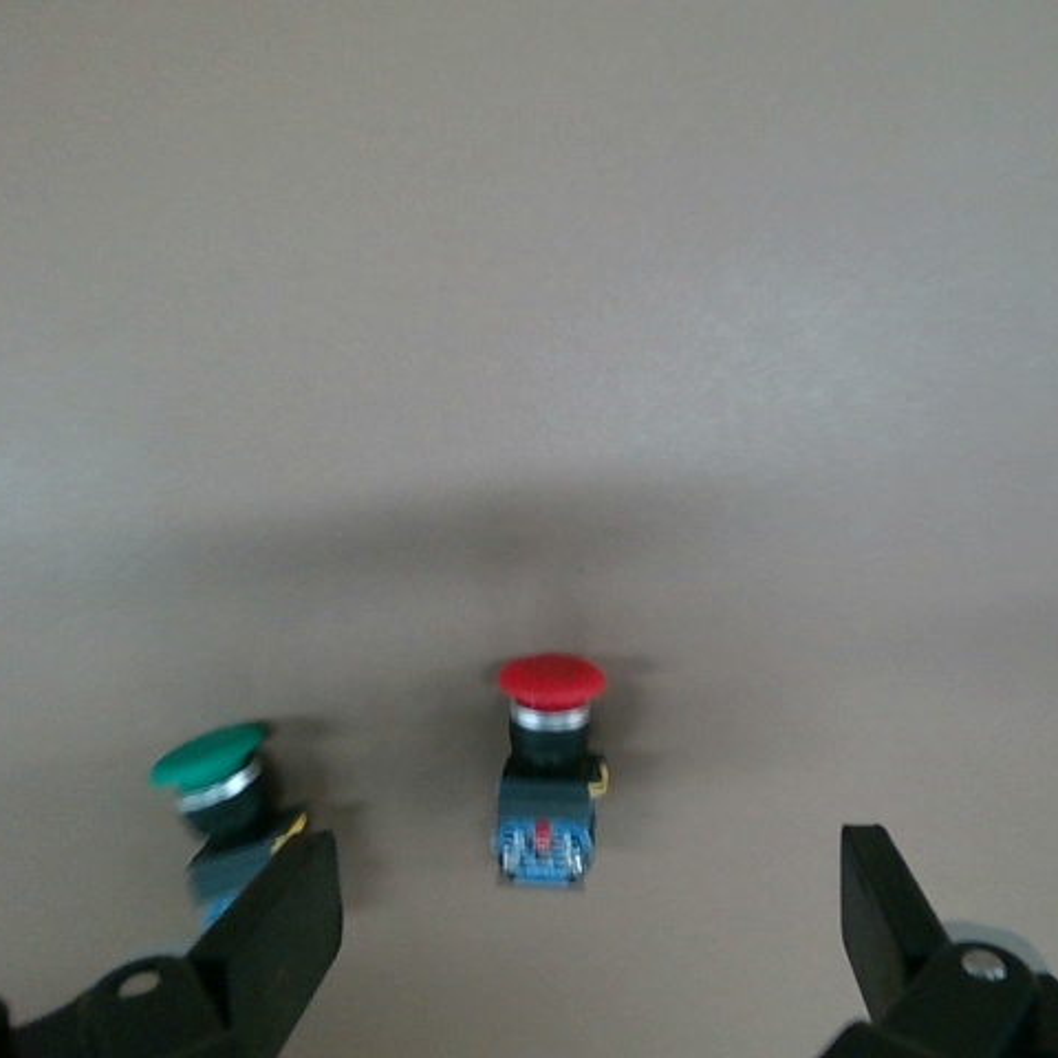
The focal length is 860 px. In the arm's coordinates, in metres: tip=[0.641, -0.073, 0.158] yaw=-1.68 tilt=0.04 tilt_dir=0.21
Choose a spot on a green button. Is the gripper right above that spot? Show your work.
Green button: pixel (203, 761)
Going straight down, the gripper lands at: (619, 655)
Gap right in the picture ~ -0.148 m
Gap up in the picture ~ -0.030 m
Picture right, in the arm's axes = (cos(yaw), sin(yaw)) = (cos(-1.68), sin(-1.68)) = (-0.109, -0.994)
Picture up, in the arm's axes = (-sin(yaw), cos(yaw)) = (0.994, -0.109)
Move = gap right * picture right + gap up * picture up = -0.148 * (-0.109, -0.994) + (-0.030) * (0.994, -0.109) = (-0.014, 0.150) m
Target = tip + move = (0.641, -0.073) + (-0.014, 0.150) = (0.627, 0.077) m
Length of the move = sqrt((-0.014)**2 + 0.150**2) = 0.151 m
Lined up (within 0.02 m)? 0.151 >= 0.02, so no
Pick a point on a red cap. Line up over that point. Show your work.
Red cap: pixel (545, 682)
Going straight down, the gripper lands at: (619, 655)
Gap right in the picture ~ -0.026 m
Gap up in the picture ~ -0.005 m
Picture right, in the arm's axes = (cos(yaw), sin(yaw)) = (cos(-1.68), sin(-1.68)) = (-0.109, -0.994)
Picture up, in the arm's axes = (-sin(yaw), cos(yaw)) = (0.994, -0.109)
Move = gap right * picture right + gap up * picture up = -0.026 * (-0.109, -0.994) + (-0.005) * (0.994, -0.109) = (-0.002, 0.026) m
Target = tip + move = (0.641, -0.073) + (-0.002, 0.026) = (0.639, -0.047) m
Length of the move = sqrt((-0.002)**2 + 0.026**2) = 0.026 m
Lined up before moving (within 0.02 m)? 0.026 >= 0.02, so no
